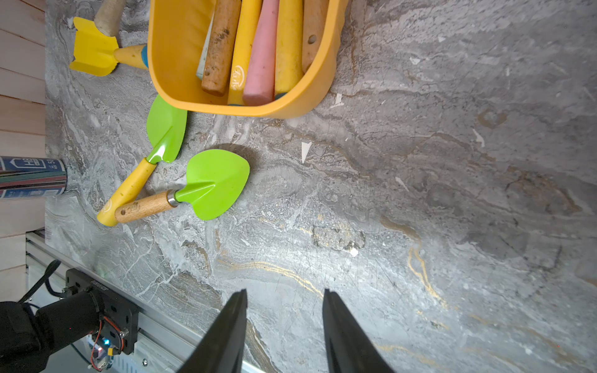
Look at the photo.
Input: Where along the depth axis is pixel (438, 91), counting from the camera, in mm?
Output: 153 millimetres.
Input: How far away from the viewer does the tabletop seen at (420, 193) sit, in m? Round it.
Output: 0.16 metres.
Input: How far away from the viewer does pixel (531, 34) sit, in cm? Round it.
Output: 13 centimetres.
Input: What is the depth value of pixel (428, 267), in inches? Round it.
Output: 6 inches.
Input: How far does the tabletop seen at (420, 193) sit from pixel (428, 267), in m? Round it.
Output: 0.05 metres.
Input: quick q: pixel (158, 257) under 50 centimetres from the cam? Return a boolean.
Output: True
